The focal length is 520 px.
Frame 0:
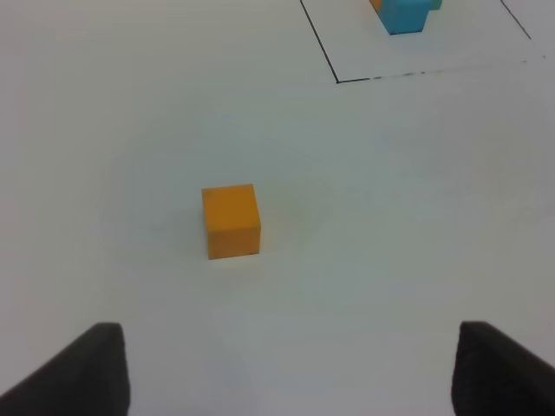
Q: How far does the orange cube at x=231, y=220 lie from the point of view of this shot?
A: Roughly 376 mm from the viewpoint.
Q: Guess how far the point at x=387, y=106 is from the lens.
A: The camera is 520 mm from the point at x=387, y=106.
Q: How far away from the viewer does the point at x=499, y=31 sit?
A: The camera is 610 mm from the point at x=499, y=31.
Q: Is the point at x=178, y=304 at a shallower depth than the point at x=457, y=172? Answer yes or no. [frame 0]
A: yes
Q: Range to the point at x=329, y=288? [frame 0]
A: Looks like 392 mm.
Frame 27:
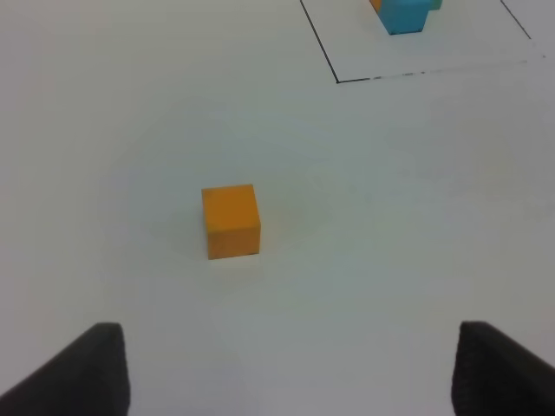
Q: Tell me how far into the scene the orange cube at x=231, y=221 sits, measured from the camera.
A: The camera is 375 mm from the orange cube at x=231, y=221.
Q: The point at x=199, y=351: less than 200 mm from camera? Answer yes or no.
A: no
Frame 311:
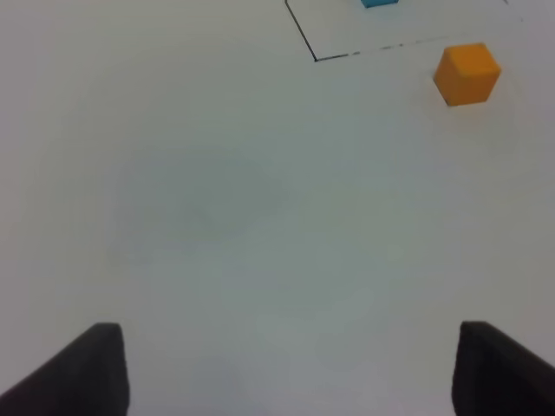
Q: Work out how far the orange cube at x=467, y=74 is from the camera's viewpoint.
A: Depth: 471 mm.
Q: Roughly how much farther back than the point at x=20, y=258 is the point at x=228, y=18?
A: The point at x=228, y=18 is farther by 174 mm.
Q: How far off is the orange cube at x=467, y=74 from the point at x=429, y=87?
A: Approximately 47 mm.
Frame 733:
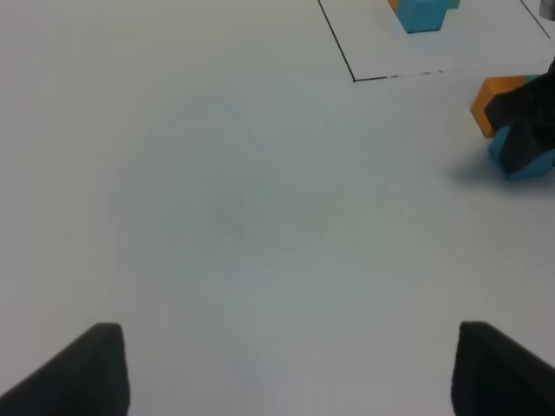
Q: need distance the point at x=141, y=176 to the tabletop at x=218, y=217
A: Just about 78 mm.
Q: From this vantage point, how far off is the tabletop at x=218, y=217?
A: It's about 422 mm away.
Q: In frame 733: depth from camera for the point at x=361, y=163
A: Estimated at 468 mm.
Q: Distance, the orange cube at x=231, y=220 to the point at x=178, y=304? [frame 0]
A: Approximately 71 mm.
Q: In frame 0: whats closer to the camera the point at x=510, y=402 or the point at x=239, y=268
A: Looks like the point at x=510, y=402.
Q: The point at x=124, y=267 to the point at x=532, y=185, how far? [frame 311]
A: They're about 338 mm apart.
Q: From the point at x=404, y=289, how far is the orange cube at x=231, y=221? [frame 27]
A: approx 139 mm
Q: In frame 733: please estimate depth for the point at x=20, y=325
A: About 358 mm from the camera.
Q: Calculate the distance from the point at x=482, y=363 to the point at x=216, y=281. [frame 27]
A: It comes to 297 mm.
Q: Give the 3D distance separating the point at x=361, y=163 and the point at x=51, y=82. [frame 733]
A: Estimated: 302 mm.
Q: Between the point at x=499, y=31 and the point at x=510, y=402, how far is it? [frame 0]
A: Roughly 606 mm.
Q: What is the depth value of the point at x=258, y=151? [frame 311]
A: The camera is 457 mm from the point at x=258, y=151.
